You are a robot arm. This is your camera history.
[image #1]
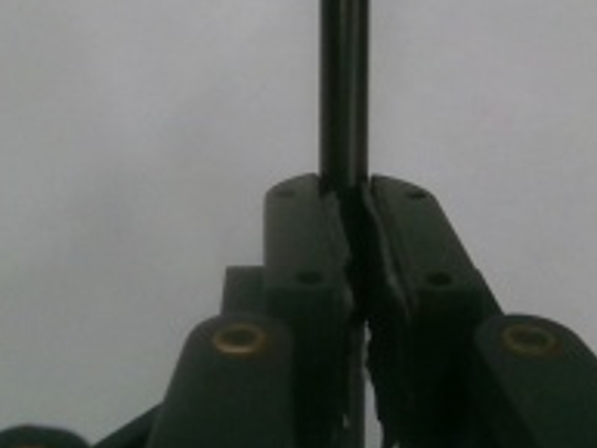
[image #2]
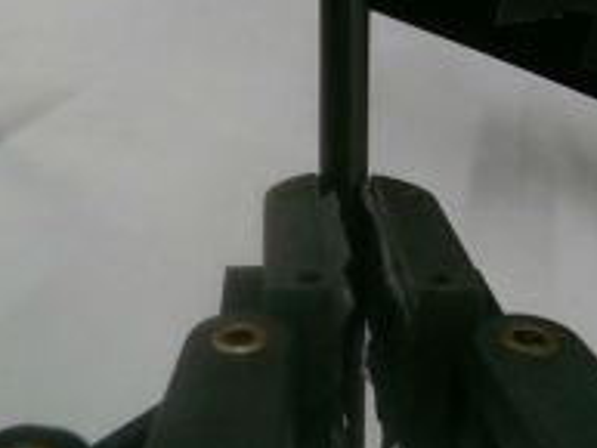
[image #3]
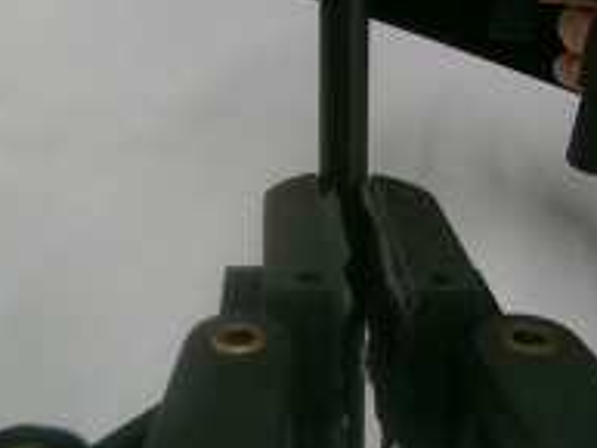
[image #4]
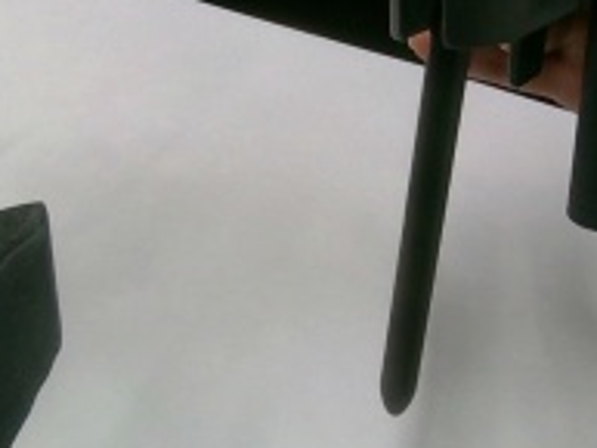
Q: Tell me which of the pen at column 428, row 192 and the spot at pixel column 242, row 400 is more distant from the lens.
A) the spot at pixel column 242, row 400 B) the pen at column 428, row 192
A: A)
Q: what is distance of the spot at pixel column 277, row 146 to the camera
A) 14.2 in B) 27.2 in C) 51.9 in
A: A)
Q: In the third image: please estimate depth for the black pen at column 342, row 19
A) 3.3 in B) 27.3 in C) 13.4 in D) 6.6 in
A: A)
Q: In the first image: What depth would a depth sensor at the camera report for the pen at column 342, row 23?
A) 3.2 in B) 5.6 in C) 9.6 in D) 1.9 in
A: A)
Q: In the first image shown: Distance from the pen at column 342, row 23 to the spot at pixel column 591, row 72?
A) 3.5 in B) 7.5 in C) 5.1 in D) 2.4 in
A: C)
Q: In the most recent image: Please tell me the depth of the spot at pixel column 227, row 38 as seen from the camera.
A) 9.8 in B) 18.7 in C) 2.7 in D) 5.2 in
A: B)
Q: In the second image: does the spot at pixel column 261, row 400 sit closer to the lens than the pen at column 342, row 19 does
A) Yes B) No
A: A)
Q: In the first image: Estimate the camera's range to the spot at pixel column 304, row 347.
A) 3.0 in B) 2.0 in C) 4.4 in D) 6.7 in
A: A)
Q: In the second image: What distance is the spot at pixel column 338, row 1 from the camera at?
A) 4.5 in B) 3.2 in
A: B)
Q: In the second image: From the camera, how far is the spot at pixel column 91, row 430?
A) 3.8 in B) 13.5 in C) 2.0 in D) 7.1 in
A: D)
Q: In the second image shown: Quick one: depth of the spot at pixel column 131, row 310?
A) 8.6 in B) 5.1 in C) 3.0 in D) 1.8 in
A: A)
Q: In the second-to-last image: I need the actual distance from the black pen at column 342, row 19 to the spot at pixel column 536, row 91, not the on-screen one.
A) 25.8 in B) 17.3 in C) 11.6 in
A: B)
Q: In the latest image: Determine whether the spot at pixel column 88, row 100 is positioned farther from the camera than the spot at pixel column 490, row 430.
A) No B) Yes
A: B)
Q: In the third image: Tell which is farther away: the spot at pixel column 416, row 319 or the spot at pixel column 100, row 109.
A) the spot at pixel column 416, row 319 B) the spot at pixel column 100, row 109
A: B)
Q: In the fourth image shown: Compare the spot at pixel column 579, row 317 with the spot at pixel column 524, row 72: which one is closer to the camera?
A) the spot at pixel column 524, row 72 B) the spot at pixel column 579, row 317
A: A)
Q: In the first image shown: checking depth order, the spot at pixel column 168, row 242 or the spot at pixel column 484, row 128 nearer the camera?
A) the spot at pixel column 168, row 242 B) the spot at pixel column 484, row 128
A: A)
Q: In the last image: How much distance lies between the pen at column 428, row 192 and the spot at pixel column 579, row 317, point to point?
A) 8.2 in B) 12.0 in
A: A)
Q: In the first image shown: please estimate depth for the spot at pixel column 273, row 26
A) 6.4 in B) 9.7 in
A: A)
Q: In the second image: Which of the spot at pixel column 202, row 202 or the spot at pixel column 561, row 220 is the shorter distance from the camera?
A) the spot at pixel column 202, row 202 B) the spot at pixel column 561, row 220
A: A)
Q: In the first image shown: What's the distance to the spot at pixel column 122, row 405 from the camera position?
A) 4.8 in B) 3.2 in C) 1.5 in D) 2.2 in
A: A)
